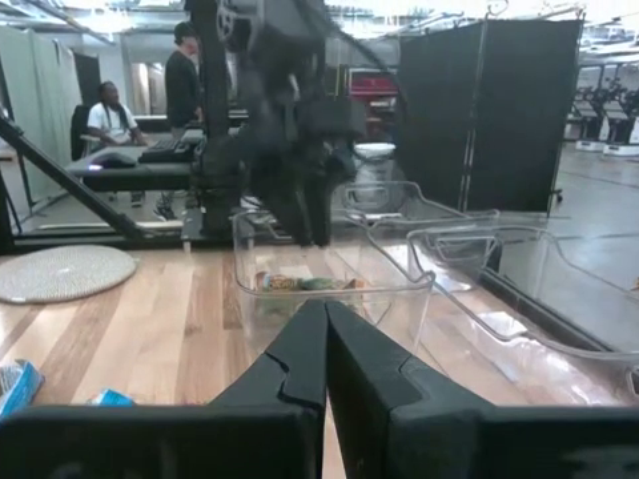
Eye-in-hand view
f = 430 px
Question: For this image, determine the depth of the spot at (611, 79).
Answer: approximately 4.716 m

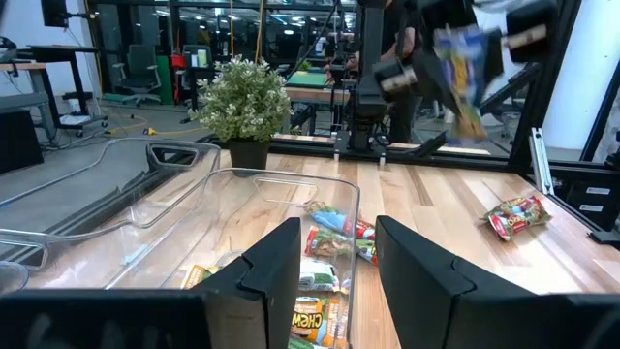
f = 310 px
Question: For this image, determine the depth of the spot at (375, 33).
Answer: approximately 0.652 m

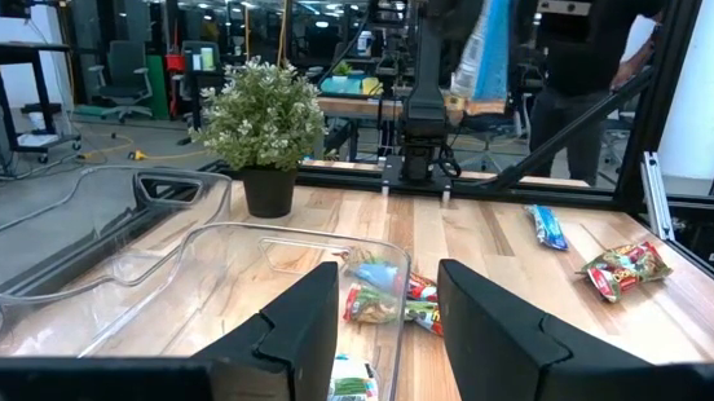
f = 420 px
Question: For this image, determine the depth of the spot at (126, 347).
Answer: approximately 0.361 m

